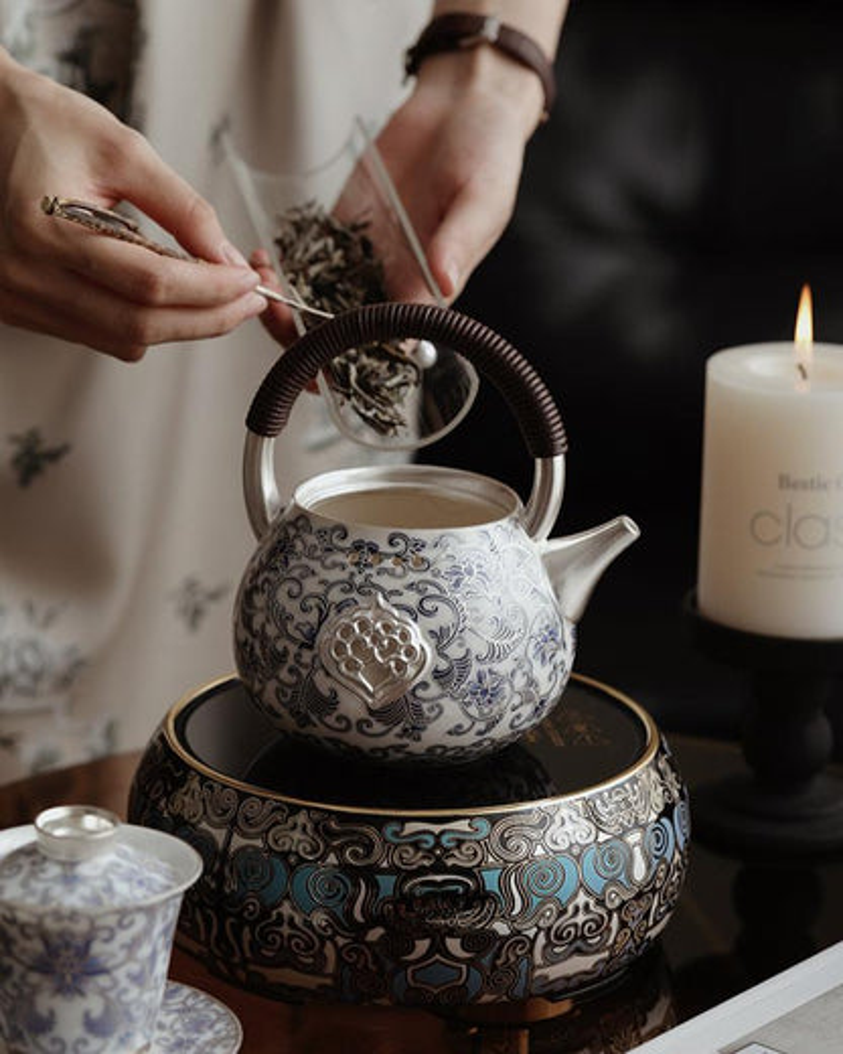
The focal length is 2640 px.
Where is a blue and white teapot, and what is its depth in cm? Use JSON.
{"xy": [410, 572], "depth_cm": 104.0}
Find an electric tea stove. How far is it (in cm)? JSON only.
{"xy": [422, 856], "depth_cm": 101.7}
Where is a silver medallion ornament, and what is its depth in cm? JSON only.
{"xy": [373, 651], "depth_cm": 102.9}
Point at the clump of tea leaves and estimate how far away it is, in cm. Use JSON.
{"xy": [339, 288], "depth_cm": 133.8}
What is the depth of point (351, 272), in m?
1.349
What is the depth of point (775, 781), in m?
1.266
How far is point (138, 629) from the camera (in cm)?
155.1
